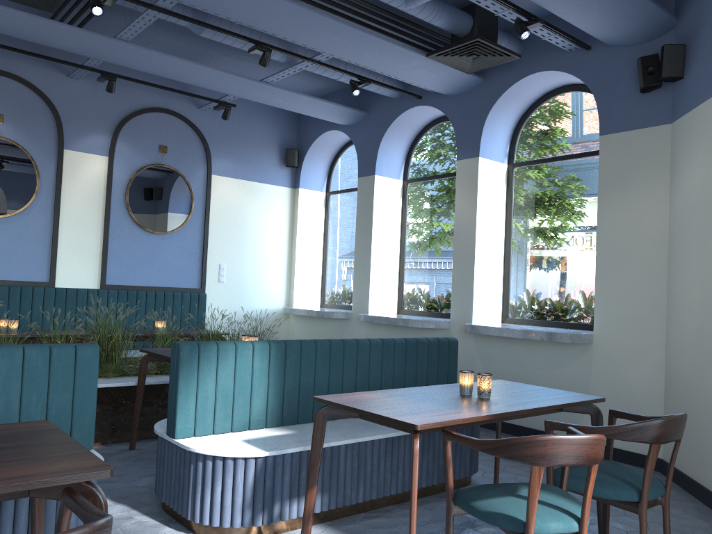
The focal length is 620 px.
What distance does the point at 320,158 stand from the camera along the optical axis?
8.80m

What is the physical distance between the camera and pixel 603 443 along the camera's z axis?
226 centimetres

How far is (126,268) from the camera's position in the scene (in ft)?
23.8

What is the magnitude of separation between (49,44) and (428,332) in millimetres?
4618

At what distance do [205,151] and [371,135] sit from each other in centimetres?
215

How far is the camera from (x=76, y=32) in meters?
5.47

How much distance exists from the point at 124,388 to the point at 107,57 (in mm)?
3191

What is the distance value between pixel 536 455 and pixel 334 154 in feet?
23.4

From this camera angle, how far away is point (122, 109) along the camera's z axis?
724cm

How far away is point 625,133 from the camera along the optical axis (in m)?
5.07

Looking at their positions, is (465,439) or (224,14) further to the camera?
(224,14)

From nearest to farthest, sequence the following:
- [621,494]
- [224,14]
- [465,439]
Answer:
[465,439] → [621,494] → [224,14]

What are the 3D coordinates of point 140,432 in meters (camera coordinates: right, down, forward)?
(-1.71, 1.31, 4.89)

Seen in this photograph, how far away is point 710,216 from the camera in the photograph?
409cm

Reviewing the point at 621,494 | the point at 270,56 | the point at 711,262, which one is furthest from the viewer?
the point at 270,56

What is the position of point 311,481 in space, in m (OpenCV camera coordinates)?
(-0.21, 1.01, 2.90)

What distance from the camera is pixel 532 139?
6.35 meters

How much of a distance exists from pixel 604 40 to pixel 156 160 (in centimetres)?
511

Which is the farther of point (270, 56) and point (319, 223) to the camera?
point (319, 223)

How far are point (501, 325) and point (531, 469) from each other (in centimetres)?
377

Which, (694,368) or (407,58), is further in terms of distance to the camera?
(407,58)

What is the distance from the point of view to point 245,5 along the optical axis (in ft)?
15.4

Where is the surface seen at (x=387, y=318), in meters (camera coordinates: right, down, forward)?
(0.34, 0.56, 6.69)
